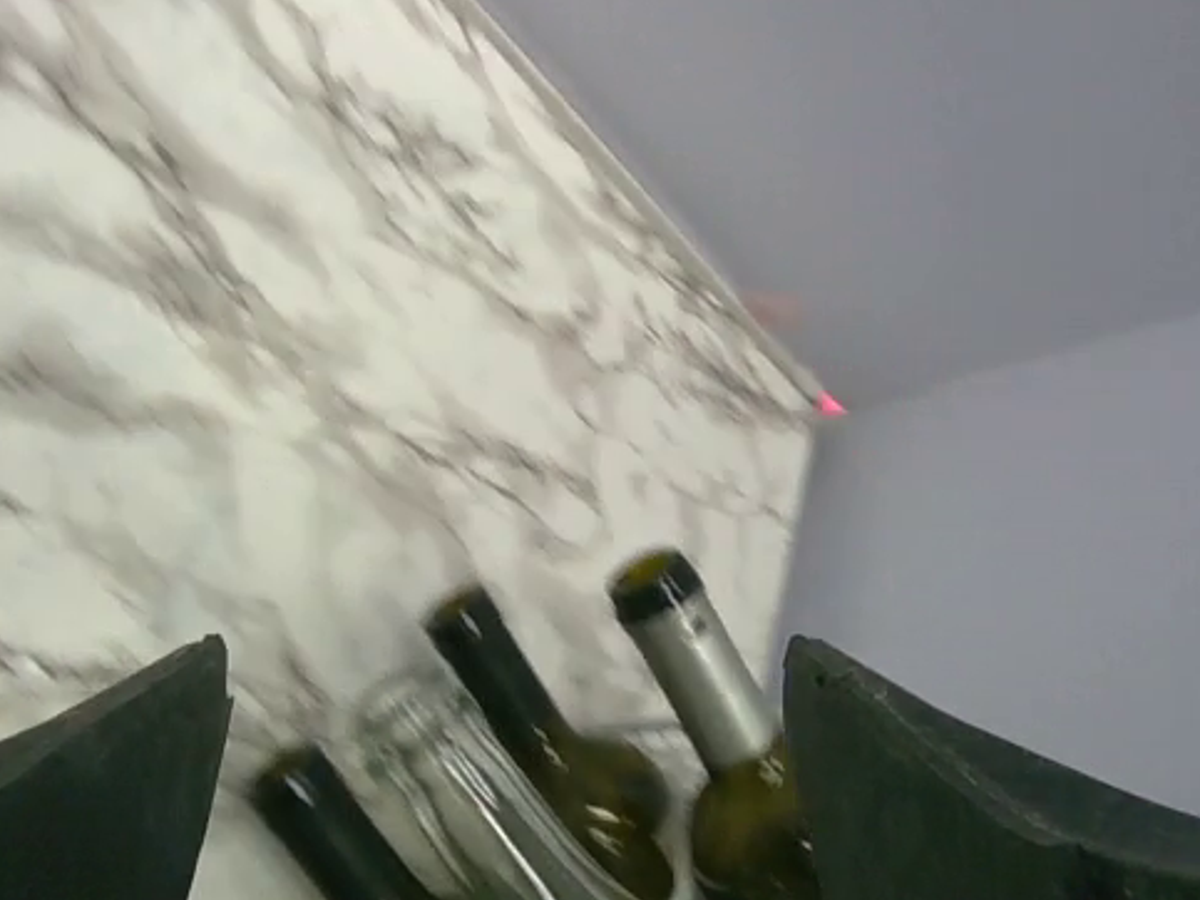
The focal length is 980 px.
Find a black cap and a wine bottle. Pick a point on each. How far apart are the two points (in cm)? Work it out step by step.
Black cap: at (652, 580), depth ≈ 30.0 cm
Wine bottle: at (759, 878), depth ≈ 30.8 cm
Offset across the image ≈ 10.1 cm
Depth offset = 30.8 - 30.0 = 0.8 cm
Total distance = √(offset across the image² + depth offset²) = √(10.1² + 0.8²) = 10.1 cm
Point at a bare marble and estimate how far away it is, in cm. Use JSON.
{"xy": [195, 292], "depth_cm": 37.6}
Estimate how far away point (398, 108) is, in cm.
46.6
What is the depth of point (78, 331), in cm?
34.2
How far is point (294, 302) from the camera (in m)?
0.406
